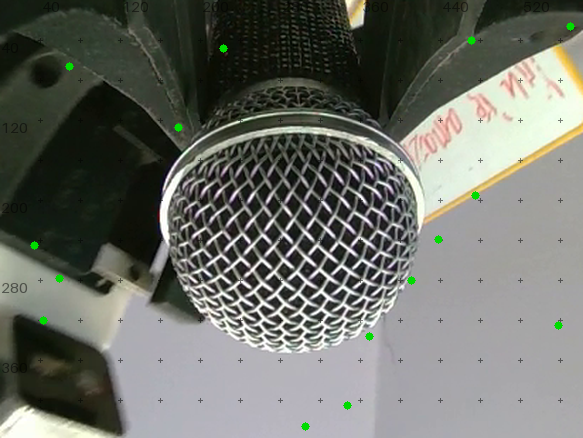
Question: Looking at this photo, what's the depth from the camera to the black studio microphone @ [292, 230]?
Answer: 94 mm

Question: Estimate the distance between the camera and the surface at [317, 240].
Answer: 94 mm

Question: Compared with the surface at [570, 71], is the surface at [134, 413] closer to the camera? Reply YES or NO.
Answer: NO

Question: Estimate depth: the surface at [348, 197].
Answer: 96 mm

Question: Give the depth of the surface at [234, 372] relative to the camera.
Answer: 748 mm

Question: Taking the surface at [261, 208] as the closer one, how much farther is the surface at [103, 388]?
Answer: 88 mm

